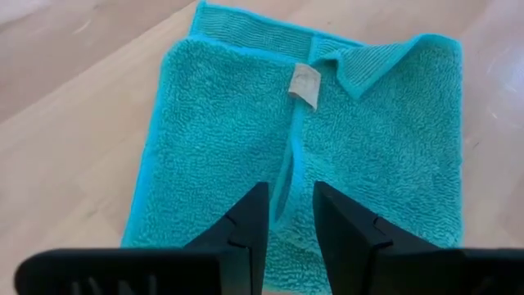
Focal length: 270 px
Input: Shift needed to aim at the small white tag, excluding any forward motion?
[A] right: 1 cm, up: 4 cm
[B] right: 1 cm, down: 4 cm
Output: A
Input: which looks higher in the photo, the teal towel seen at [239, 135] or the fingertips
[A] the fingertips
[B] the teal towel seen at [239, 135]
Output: B
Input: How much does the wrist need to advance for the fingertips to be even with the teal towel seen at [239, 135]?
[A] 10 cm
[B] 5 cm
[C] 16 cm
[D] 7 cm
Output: B
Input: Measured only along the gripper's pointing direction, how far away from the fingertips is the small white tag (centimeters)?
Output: 6 cm
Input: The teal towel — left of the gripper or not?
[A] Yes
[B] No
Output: A
